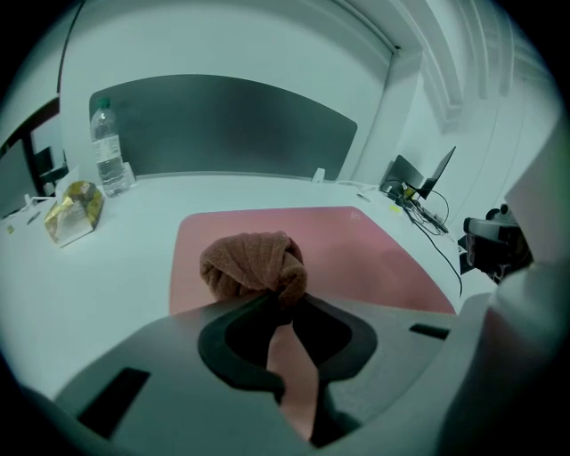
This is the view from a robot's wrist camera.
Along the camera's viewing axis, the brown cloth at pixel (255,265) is 0.097 meters out.
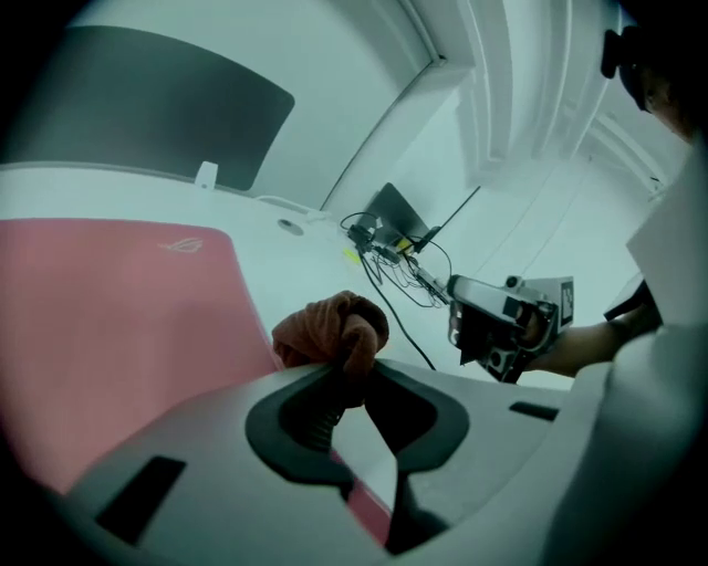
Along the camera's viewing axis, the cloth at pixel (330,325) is 0.104 meters out.
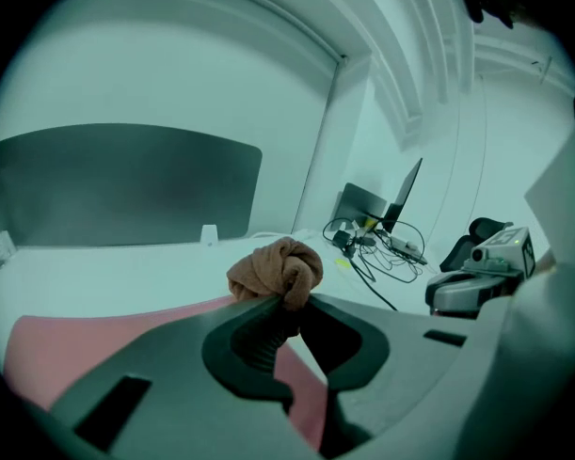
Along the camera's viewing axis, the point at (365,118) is 0.562 meters out.
